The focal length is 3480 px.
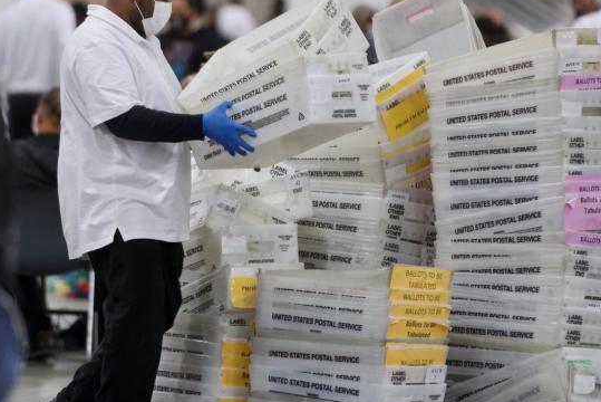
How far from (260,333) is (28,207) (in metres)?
6.75

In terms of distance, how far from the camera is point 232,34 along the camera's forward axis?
32.4 meters

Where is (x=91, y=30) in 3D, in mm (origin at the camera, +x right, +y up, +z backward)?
(-727, 593, -12129)

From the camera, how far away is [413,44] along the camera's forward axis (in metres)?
14.2

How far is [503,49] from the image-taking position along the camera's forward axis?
12795 millimetres

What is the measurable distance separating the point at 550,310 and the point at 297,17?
142cm

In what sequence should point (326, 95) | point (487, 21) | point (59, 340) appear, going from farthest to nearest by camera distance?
point (59, 340), point (487, 21), point (326, 95)

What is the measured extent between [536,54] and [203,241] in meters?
1.60

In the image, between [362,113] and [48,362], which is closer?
[362,113]

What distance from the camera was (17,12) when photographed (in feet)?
77.3

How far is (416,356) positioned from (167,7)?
1.53m

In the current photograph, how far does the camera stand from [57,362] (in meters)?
20.6

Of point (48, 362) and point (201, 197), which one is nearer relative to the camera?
point (201, 197)

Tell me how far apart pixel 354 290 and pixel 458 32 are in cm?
200

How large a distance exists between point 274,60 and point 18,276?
8.35m

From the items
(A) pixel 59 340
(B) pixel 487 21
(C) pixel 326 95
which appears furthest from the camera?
(A) pixel 59 340

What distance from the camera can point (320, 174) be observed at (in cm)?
1338

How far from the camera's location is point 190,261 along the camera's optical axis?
44.1ft

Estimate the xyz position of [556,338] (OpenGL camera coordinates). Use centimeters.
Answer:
(93, -50, -1264)

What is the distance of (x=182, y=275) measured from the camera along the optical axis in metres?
13.4

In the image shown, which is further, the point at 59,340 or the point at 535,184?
the point at 59,340

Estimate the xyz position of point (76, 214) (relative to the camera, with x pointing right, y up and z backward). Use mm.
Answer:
(-774, -48, -12024)

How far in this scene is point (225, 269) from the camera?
508 inches
